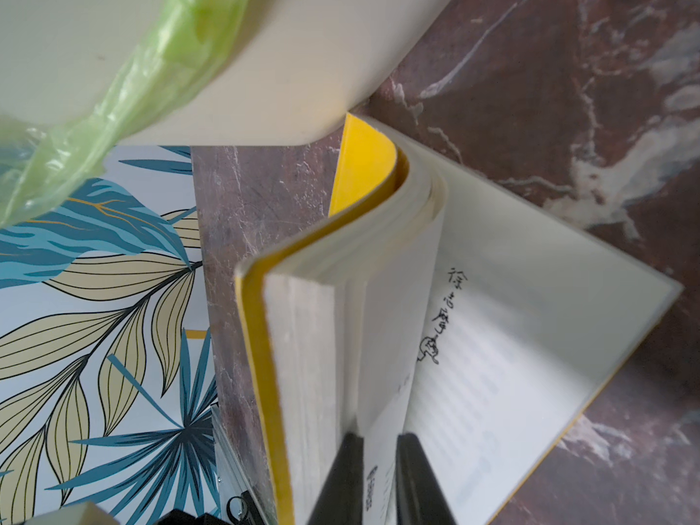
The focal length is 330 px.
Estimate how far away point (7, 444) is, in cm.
47.6
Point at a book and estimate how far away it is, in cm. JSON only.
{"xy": [442, 316], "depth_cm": 14.7}
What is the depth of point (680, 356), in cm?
8.7
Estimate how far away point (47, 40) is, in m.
0.08
